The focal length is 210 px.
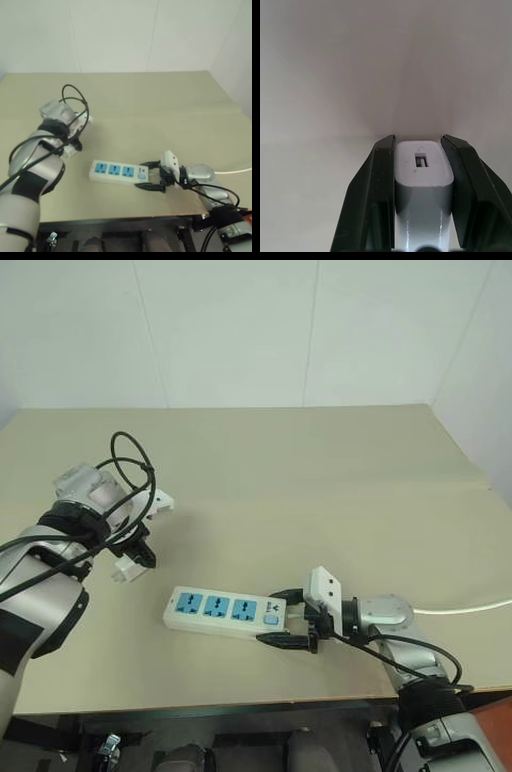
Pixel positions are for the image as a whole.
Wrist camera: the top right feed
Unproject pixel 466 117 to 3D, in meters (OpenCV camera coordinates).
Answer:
(0.040, -0.004, 0.099)

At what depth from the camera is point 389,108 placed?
0.321 feet

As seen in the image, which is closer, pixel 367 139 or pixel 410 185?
pixel 410 185

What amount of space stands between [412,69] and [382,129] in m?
0.032

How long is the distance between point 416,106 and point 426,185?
1.54 inches

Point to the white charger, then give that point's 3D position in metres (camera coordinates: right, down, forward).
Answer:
(422, 179), at (0.013, 0.020, 0.075)

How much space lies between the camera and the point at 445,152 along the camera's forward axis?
0.310 feet

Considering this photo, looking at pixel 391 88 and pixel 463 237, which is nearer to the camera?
pixel 463 237

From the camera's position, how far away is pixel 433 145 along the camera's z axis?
0.100 m

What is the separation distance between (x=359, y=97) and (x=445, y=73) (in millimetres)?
41

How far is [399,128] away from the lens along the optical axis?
0.101 meters

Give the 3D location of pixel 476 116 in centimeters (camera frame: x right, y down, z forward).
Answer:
(4.4, -0.4, 9.9)

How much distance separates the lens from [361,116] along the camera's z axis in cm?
10.1

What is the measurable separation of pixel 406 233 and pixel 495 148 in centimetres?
6.2

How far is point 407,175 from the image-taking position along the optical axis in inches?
3.07

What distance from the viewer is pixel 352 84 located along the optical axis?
0.096 m

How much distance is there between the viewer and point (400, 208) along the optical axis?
7.5cm
